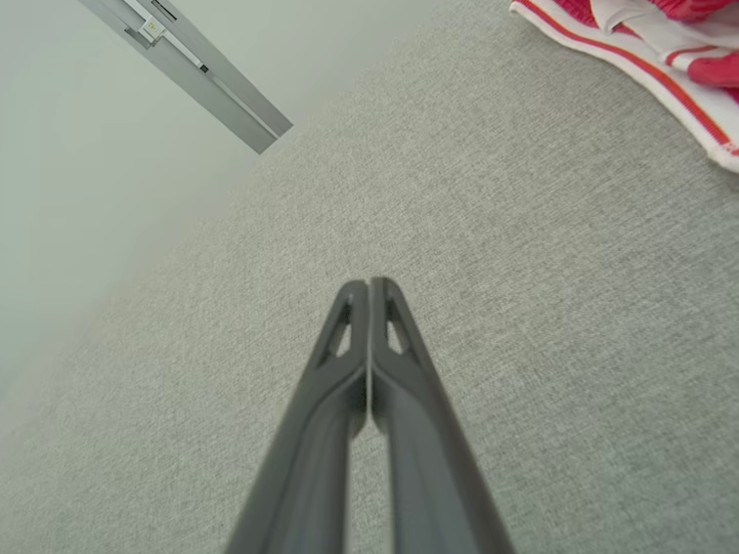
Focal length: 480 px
Operator: 4 inches: is the spot at pixel 441,464 farther than that from the camera? (Y/N)
Robot: N
Operator: The spot at pixel 275,162 or the spot at pixel 477,47: which one is farther away from the camera?
Robot: The spot at pixel 275,162
Operator: What depth would a depth sensor at the camera report for the spot at pixel 210,141?
Robot: Approx. 29.2 inches
Operator: Give the 3D distance separating the spot at pixel 302,243 and the spot at pixel 210,141.
Robot: Approx. 21.1 inches
Operator: What is the depth separation between the spot at pixel 302,243 and the spot at pixel 21,523, the farther of the two?
Robot: Approx. 2.2 inches
Operator: Estimate the distance from the camera to the spot at pixel 479,389.
Robot: Approx. 7.0 inches
